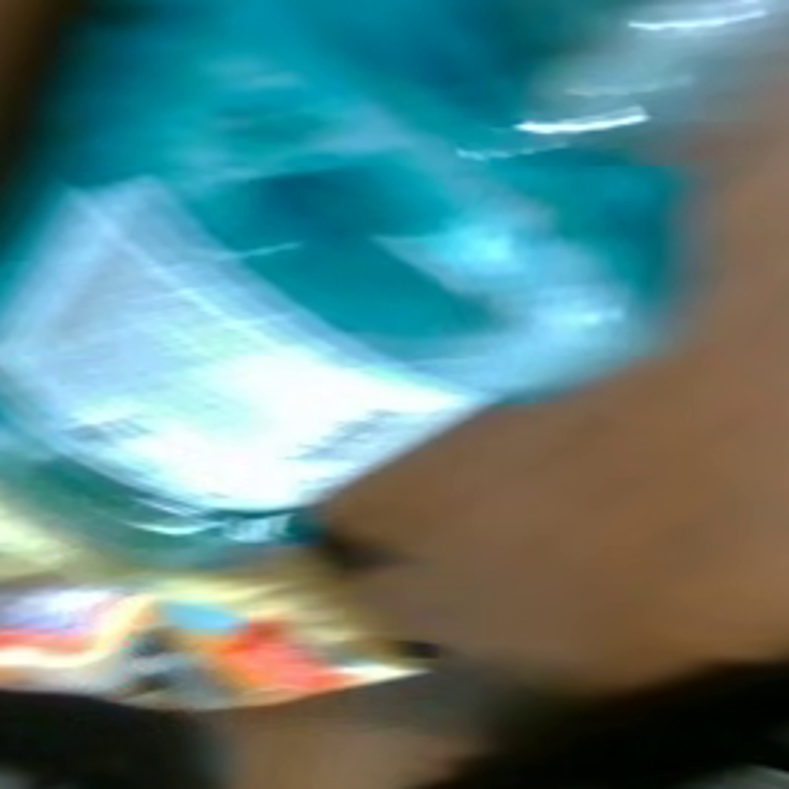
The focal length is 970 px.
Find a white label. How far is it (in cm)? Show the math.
Location: (185, 381)
Endpoints: (36, 271), (350, 479)
Size in the image = sqrt((350 - 36)**2 + (479 - 271)**2) = 377 px
Real size ~ 5.5 cm
Distance = focal length * real size / size in the image = 970 * 5.5 / 377 = 14.2 cm
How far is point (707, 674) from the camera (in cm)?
29.2
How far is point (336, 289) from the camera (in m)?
0.121
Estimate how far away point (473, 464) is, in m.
0.212
